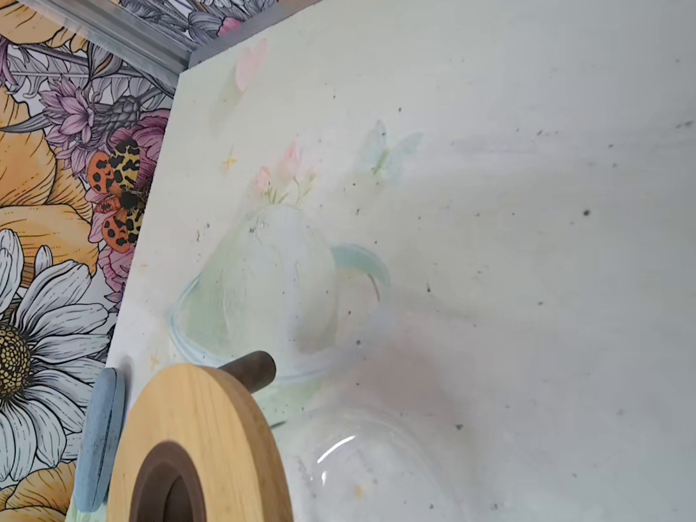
between the spot at pixel (651, 180) and the spot at pixel (314, 99) which is further from camera spot at pixel (314, 99)
What's the depth of the spot at pixel (561, 50) in this frame in m? Just the number. 0.237
How far back from the lens is the spot at pixel (362, 237) in m? Just the number. 0.284
Give the depth of the spot at pixel (377, 53) relative to the camera. I need it in m. Just the number. 0.319
